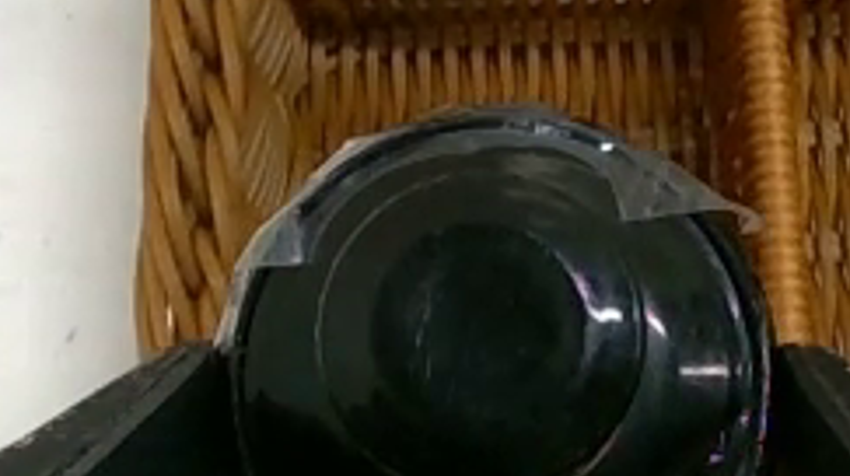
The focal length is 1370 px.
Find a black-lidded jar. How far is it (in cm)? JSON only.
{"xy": [494, 337], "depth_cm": 12.4}
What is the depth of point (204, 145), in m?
0.232
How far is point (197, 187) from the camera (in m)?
0.229
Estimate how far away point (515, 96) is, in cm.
28.6
